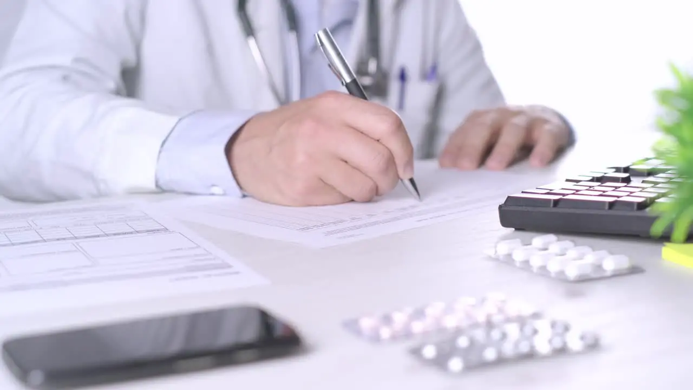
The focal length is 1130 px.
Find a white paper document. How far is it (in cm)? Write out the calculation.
Location: (354, 216)
Edges: (160, 205), (523, 189)
Span in the image = √((523 - 160)² + (205 - 189)²) = 363 px
Actual span ≈ 25.1 cm
Distance from the camera = focal length × actual span / span in the image = 1130 × 25.1 / 363 = 78.1 cm
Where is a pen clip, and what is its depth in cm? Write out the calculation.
Location: (329, 59)
Edges: (315, 34), (343, 84)
Span in the image = √((343 - 315)² + (84 - 34)²) = 57 px
Actual span ≈ 4.3 cm
Distance from the camera = focal length × actual span / span in the image = 1130 × 4.3 / 57 = 85.2 cm
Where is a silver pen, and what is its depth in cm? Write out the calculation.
Location: (350, 83)
Edges: (319, 31), (419, 199)
Span in the image = √((419 - 319)² + (199 - 31)²) = 196 px
Actual span ≈ 14.7 cm
Distance from the camera = focal length × actual span / span in the image = 1130 × 14.7 / 196 = 84.8 cm
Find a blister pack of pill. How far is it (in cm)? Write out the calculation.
Location: (440, 317)
Edges: (348, 330), (537, 310)
Span in the image = √((537 - 348)² + (330 - 310)²) = 190 px
Actual span ≈ 9.1 cm
Distance from the camera = focal length × actual span / span in the image = 1130 × 9.1 / 190 = 54.1 cm
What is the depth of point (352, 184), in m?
0.799
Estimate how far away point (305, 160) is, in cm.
81.0
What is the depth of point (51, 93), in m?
1.012
